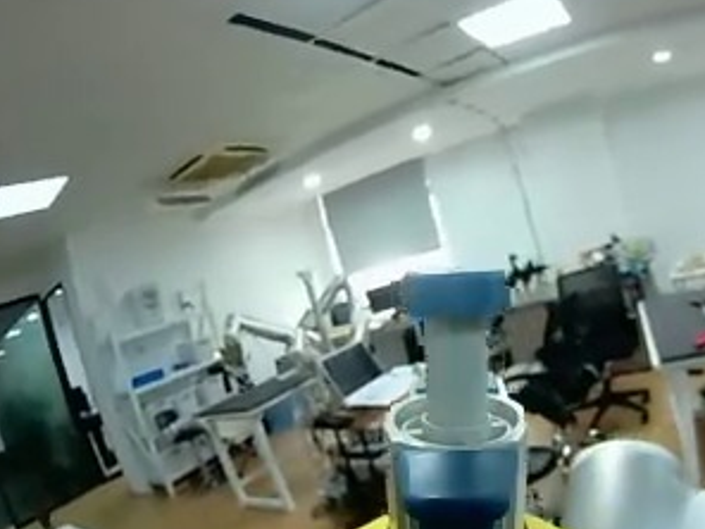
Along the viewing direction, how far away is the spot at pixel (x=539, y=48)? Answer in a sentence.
In this image, the depth of the spot at pixel (x=539, y=48) is roughly 3.37 meters.
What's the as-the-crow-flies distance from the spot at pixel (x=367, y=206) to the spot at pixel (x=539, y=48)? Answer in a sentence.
The segment joining the spot at pixel (x=367, y=206) and the spot at pixel (x=539, y=48) has a length of 3.28 meters.
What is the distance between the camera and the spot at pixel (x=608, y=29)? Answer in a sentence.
The scene depth at the spot at pixel (x=608, y=29) is 3.06 meters.
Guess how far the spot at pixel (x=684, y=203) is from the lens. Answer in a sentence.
The spot at pixel (x=684, y=203) has a depth from the camera of 4.20 meters.
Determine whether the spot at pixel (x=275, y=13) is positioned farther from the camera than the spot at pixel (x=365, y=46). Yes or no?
No.
